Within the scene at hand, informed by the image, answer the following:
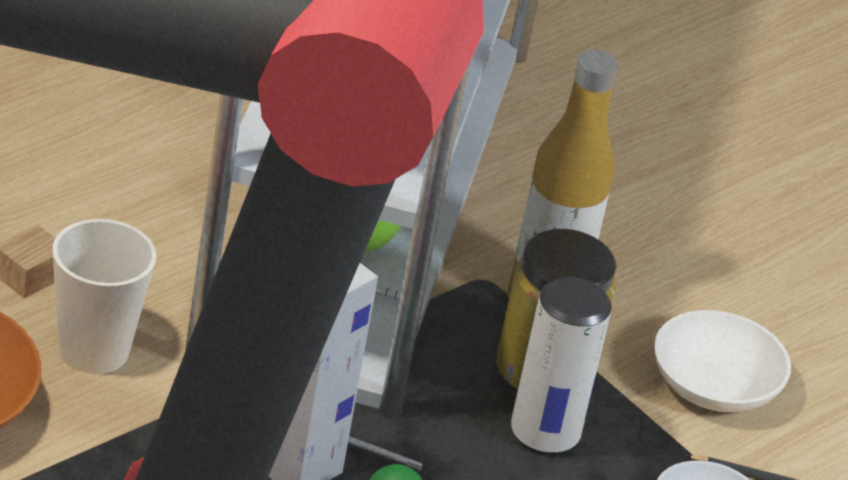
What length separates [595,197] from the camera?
2462mm

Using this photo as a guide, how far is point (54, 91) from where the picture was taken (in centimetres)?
266.8

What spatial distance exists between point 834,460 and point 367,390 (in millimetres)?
359

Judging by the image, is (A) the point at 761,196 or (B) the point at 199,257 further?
(A) the point at 761,196

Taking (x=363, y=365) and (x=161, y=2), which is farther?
(x=363, y=365)

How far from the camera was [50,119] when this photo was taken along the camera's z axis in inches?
103.89

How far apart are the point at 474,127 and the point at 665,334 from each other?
0.286 metres

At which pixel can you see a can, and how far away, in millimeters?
[561, 364], 2357 millimeters

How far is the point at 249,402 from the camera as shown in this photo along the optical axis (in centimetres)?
198.5

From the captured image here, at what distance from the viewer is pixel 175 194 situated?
2.588 metres

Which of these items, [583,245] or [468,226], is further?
[468,226]

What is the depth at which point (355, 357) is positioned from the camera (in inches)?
90.09

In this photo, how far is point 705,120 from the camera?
9.094 ft

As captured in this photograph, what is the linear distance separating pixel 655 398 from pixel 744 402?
7.3 cm

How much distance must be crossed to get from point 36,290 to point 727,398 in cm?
53.3

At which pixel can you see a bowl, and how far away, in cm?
(721, 360), 252.4 cm

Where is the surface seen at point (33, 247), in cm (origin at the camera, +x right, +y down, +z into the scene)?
(-29.6, 0.6, 246.9)

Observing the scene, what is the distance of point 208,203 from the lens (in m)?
2.337

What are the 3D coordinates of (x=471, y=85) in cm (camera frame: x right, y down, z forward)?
(3.6, -11.6, 243.8)
